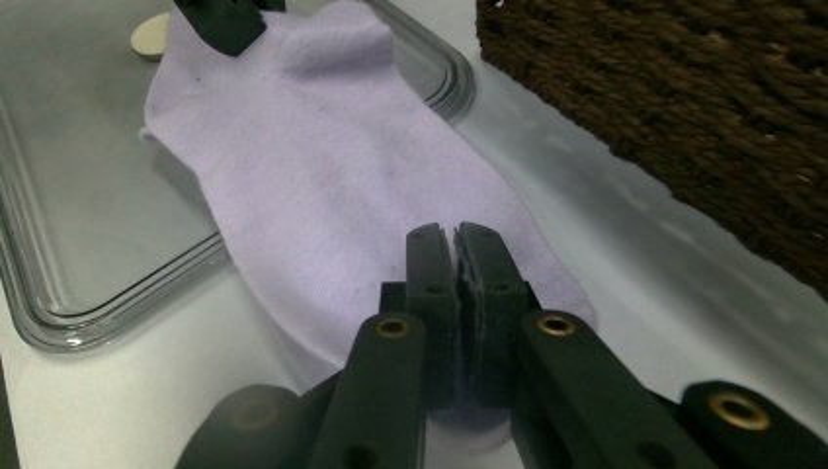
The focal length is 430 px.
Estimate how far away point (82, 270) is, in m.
0.161
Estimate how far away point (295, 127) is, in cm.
12.9
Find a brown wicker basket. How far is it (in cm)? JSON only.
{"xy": [688, 79], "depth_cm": 12.6}
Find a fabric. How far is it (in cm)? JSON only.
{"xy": [329, 161], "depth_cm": 12.2}
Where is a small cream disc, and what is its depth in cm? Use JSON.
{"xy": [147, 42], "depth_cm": 22.3}
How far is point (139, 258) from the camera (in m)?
0.161
